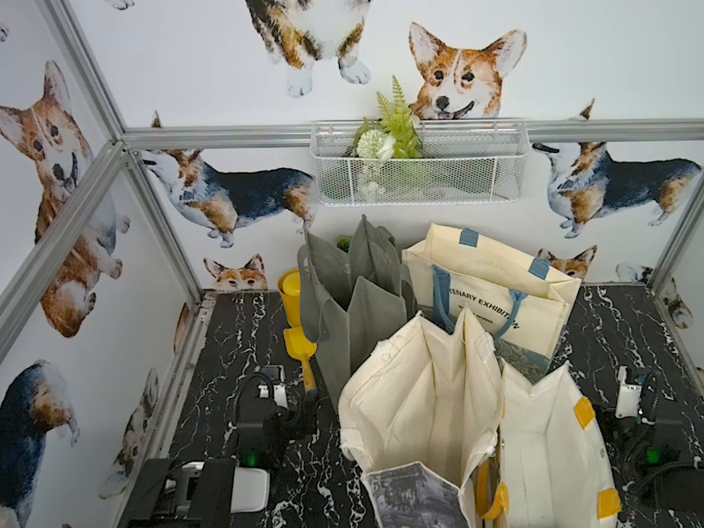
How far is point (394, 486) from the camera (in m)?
0.68
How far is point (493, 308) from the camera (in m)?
0.96
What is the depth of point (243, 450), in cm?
74.3
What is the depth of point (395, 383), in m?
0.83
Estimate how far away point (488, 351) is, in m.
0.76
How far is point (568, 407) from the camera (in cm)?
78.7
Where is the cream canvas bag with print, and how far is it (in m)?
(421, 407), 0.931 m
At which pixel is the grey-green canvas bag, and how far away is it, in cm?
(356, 290), 85.2 cm
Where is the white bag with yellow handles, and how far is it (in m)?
(552, 492), 0.893 m
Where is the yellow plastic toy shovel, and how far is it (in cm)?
(302, 346), 112.3 cm
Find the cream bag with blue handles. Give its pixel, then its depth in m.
(523, 300), 0.904 m
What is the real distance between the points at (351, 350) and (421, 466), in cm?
29.1
